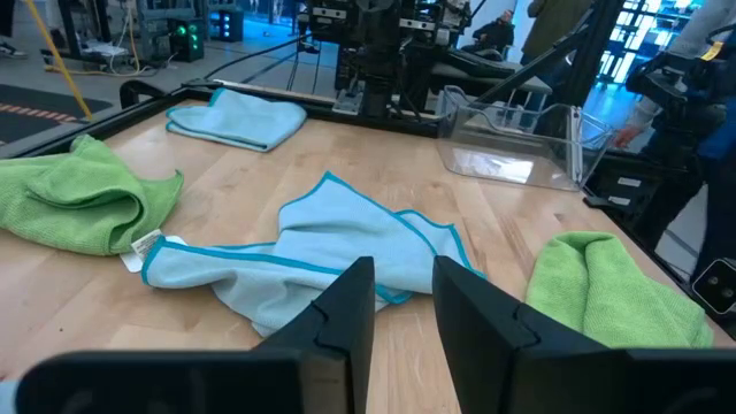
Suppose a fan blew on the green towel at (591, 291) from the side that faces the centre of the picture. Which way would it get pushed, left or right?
right

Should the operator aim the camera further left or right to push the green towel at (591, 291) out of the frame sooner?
left

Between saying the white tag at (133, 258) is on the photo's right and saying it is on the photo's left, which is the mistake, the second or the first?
the first

